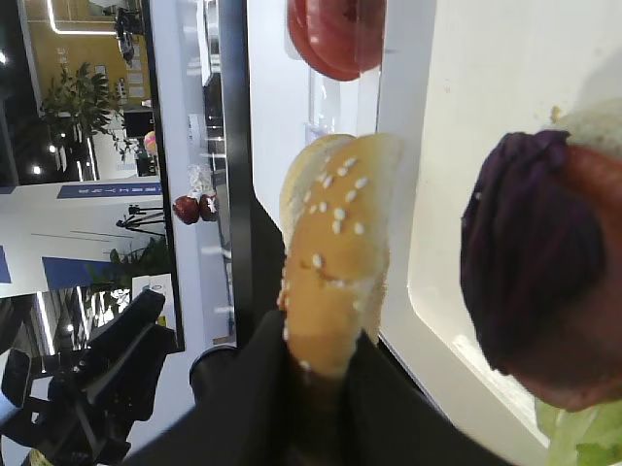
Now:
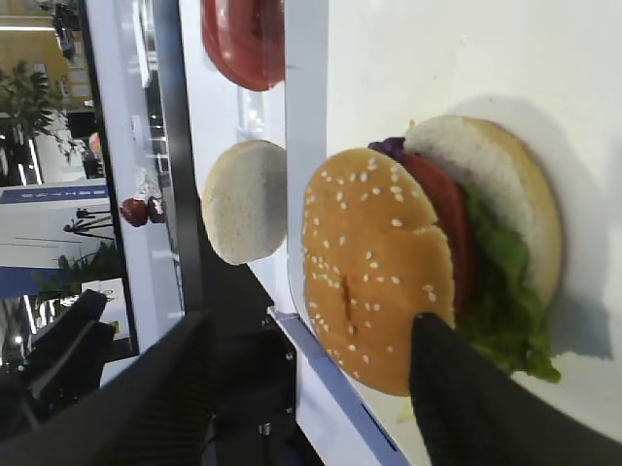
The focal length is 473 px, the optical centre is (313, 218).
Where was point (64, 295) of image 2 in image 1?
[114, 288]
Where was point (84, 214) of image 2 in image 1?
[135, 210]
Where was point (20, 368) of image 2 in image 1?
[76, 369]
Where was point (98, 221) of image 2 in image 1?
[149, 217]
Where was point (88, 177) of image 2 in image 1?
[141, 174]
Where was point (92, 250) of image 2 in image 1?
[142, 245]
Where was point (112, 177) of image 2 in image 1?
[166, 174]
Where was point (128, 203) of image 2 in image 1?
[181, 200]
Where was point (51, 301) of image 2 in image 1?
[102, 293]
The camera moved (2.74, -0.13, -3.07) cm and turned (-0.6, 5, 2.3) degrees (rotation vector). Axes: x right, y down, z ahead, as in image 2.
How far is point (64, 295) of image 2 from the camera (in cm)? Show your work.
Match in image 1: (114, 288)
Lens distortion: small
Without the rotation = (114, 288) rotated by (0.6, -5, -2.3) degrees = (67, 295)
Shift in x = 67 - 64 = 3 px, too small to triangulate
Depth ≈ 494.9 cm
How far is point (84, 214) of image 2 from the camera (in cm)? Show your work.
Match in image 1: (135, 210)
Lens distortion: small
Without the rotation = (135, 210) rotated by (0.6, -5, -2.3) degrees = (86, 213)
Shift in x = 86 - 84 = 2 px, too small to triangulate
Depth ≈ 481.9 cm
